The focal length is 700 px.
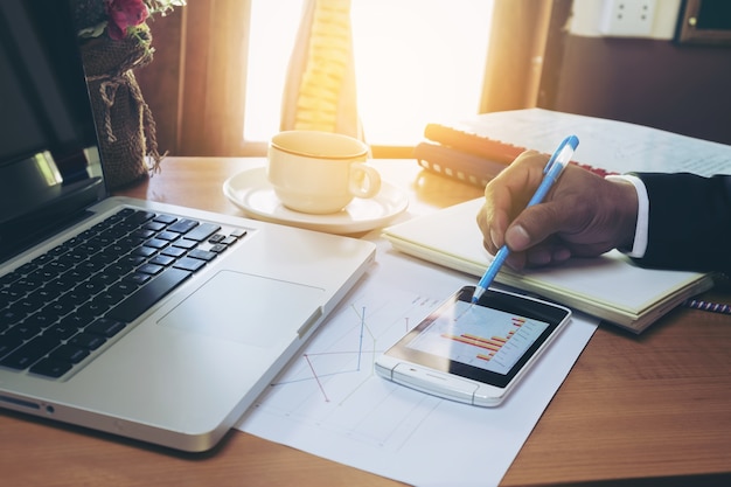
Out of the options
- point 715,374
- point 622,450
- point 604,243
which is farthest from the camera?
point 604,243

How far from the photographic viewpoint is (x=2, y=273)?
1.98ft

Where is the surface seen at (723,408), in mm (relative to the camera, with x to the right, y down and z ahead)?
(282, 130, 552)

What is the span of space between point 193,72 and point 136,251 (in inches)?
35.4

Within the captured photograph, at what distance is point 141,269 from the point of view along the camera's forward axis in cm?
63

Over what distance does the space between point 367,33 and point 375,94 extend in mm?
153

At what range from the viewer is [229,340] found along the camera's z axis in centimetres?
53

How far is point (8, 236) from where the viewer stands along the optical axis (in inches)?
25.7

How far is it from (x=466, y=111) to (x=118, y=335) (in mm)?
1445

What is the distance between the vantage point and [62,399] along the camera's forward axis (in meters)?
0.45

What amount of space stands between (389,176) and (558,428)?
0.64 m

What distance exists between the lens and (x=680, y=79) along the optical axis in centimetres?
160

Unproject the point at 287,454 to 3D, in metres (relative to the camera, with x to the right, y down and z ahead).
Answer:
(-0.05, 0.14, 0.45)

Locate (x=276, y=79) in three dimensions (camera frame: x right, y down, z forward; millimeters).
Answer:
(-205, -376, 1608)

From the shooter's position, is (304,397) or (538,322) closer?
(304,397)

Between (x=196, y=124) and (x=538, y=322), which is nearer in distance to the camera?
(x=538, y=322)

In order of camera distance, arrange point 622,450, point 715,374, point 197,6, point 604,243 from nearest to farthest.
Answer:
point 622,450, point 715,374, point 604,243, point 197,6

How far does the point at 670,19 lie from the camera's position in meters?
1.58

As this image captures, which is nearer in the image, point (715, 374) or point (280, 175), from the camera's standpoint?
point (715, 374)

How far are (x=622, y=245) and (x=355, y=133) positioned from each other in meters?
0.84

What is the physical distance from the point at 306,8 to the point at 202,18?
0.21m

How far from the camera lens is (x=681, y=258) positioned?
75 cm

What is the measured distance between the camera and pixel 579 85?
1687 millimetres
